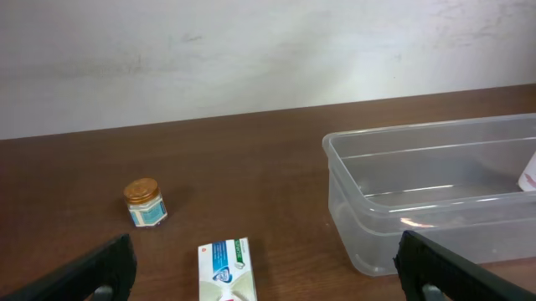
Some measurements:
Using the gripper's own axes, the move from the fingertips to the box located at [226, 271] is 0.039 meters to the left, 0.136 meters down and 0.104 meters forward.
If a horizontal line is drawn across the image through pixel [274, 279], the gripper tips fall above it.
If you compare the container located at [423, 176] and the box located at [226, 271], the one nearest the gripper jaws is the box.
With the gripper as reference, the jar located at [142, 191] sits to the left.
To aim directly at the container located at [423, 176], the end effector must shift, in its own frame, down.
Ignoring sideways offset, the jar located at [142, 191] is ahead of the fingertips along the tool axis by 0.197 meters.
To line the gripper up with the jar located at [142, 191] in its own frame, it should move 0.150 meters to the left and 0.112 meters down.
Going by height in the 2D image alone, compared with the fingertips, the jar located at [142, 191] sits higher.
